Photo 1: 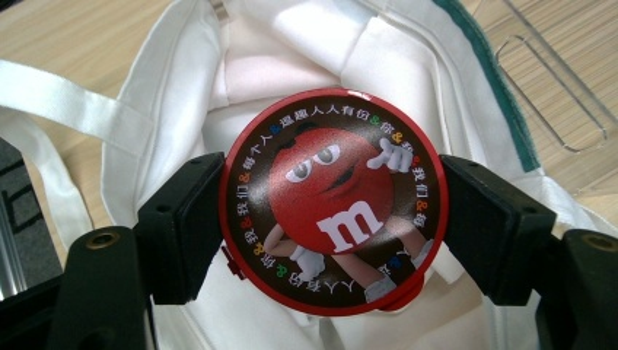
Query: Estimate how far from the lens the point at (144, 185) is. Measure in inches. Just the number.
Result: 7.9
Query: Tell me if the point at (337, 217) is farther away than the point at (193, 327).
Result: No
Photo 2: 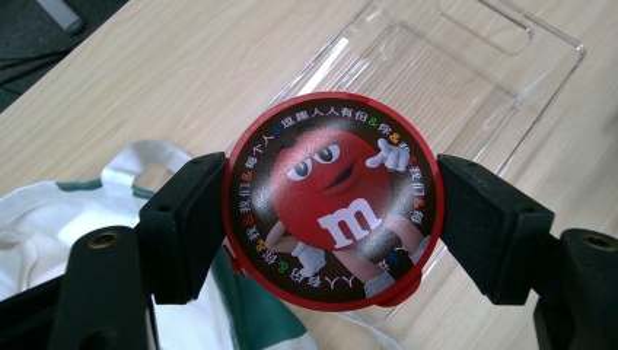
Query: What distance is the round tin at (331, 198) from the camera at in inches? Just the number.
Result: 3.1
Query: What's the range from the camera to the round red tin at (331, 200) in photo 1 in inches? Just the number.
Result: 3.1
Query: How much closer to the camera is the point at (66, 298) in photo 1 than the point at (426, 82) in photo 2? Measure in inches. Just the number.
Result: 10.6
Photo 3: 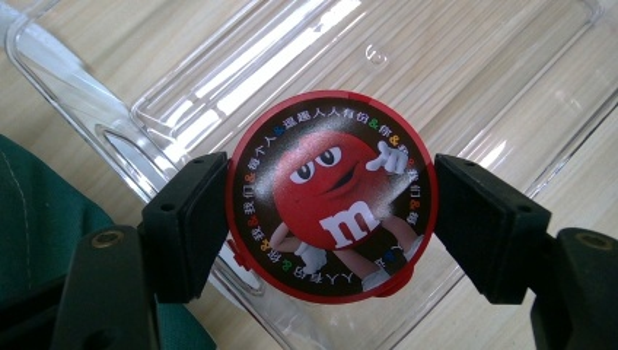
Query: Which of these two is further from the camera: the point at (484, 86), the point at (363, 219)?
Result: point at (484, 86)
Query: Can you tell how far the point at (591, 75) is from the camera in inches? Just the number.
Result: 7.7
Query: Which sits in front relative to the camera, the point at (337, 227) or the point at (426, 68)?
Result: point at (337, 227)
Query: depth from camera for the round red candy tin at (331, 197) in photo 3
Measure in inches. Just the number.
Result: 3.2
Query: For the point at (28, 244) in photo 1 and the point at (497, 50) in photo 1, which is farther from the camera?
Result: point at (28, 244) in photo 1
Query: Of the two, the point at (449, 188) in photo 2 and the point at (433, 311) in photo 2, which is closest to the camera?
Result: point at (449, 188) in photo 2
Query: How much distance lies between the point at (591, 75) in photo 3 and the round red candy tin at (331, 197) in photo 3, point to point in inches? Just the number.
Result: 8.6
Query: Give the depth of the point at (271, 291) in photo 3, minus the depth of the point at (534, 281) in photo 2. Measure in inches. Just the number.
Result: 4.1
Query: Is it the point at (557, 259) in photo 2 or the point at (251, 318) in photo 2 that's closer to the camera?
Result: point at (557, 259) in photo 2
